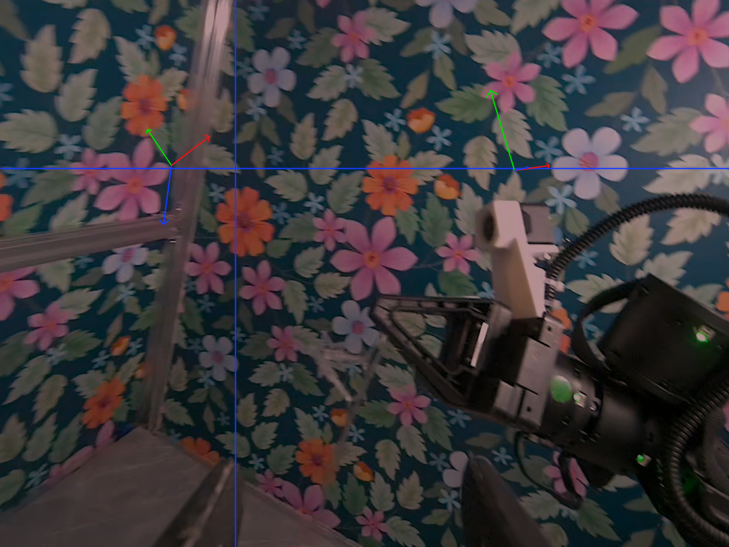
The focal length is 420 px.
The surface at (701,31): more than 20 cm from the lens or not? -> yep
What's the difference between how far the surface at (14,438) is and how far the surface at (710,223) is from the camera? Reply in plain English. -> By about 9.9 cm.
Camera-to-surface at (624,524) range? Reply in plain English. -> 67.8 cm.
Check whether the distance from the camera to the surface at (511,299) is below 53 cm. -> yep
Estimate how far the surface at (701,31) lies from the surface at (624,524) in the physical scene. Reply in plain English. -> My estimate is 65.7 cm.
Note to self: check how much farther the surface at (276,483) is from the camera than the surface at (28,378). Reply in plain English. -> Approximately 24.2 cm.
